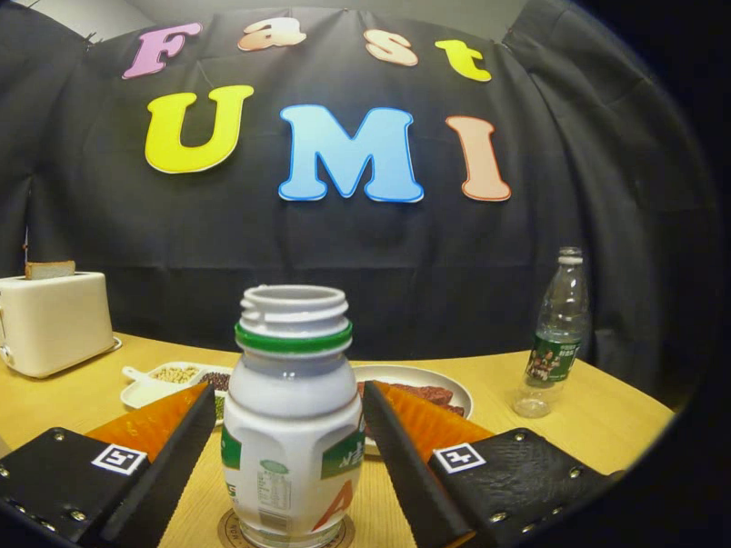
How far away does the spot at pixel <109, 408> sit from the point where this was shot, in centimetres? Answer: 21.7
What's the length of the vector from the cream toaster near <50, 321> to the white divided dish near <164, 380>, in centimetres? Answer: 20.8
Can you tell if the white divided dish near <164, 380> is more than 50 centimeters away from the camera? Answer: no
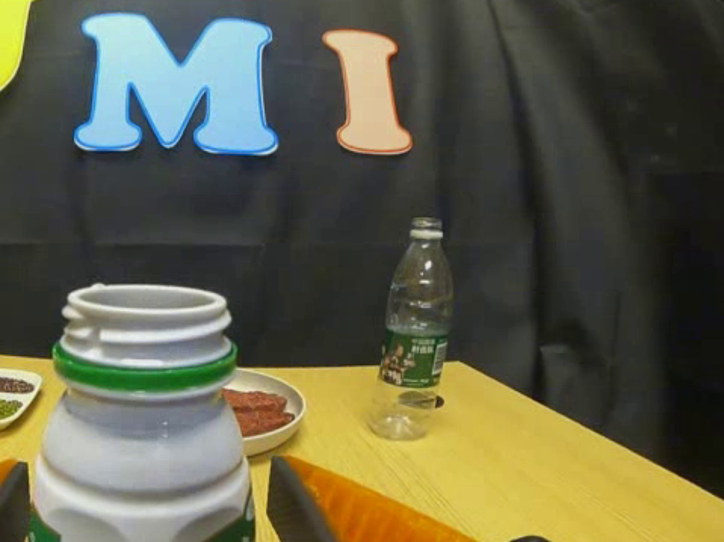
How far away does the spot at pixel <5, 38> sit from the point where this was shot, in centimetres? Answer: 57.1
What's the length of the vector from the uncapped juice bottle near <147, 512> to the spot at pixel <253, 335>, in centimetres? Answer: 73.2
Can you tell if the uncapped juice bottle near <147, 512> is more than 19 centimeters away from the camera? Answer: no
